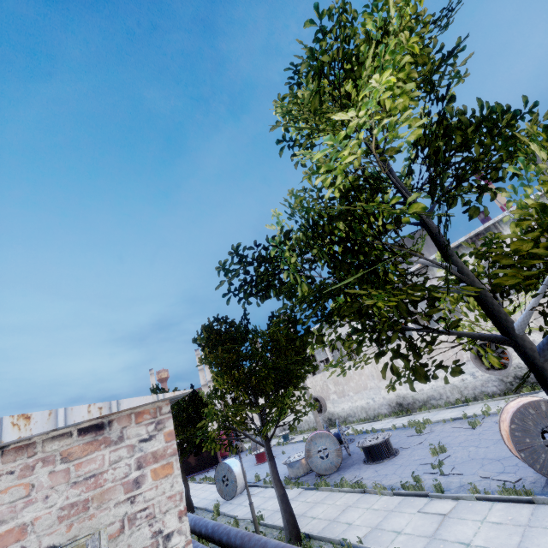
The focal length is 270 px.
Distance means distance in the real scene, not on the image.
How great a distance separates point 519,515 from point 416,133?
31.9ft

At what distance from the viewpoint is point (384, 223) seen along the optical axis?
436 cm

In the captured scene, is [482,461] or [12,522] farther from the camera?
[482,461]

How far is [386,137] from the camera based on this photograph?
17.8 feet

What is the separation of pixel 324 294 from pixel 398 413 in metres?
24.2

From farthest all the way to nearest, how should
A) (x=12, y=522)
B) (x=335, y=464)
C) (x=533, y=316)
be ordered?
(x=533, y=316), (x=335, y=464), (x=12, y=522)

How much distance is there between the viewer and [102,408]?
3.34 m

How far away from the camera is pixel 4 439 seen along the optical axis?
2.80 meters

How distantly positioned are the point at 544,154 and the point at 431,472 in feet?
41.0

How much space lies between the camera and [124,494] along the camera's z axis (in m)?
3.23

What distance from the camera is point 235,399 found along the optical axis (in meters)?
12.2

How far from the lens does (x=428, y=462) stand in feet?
39.1

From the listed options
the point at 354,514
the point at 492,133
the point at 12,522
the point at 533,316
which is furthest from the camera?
the point at 533,316

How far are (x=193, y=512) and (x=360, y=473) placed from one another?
11.1m

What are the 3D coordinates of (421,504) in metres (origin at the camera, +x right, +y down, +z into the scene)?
(4.87, 7.61, 9.03)

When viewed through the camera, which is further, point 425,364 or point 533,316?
point 533,316

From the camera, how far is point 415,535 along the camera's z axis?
7652mm

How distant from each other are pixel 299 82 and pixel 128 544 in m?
8.96

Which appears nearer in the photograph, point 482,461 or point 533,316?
point 482,461

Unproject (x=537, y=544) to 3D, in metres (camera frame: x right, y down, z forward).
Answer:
(5.73, 5.88, 5.96)

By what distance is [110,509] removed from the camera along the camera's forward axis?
10.2 ft

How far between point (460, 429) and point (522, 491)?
8.21 metres

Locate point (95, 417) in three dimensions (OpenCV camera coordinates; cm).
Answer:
(-212, 171, 326)
